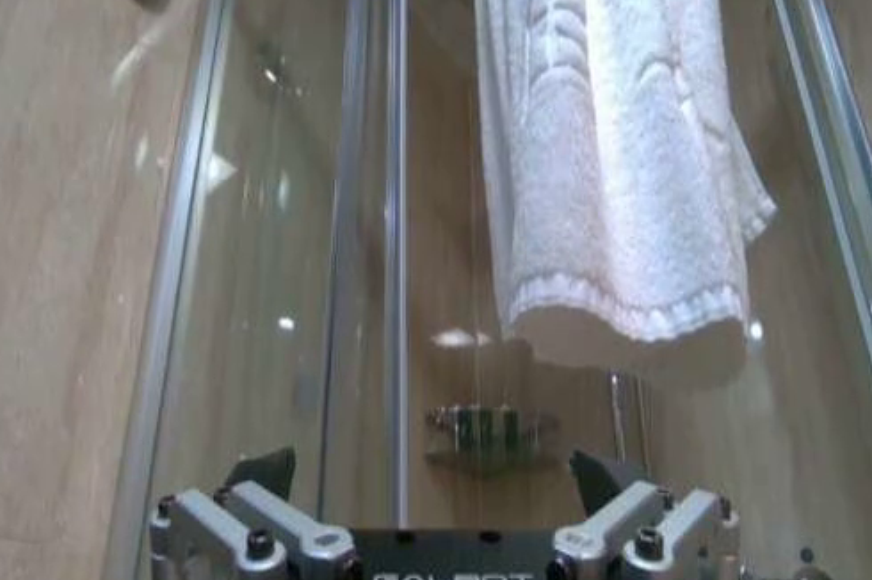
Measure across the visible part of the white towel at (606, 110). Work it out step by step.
Physical size ≈ 21.2 cm
Endpoints: (480, 116), (728, 106)
Apparent size = √((728 - 480)² + (116 - 106)²) = 248 px
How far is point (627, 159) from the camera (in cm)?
43.2
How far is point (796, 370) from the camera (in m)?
1.025
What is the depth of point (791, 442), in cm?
100.3
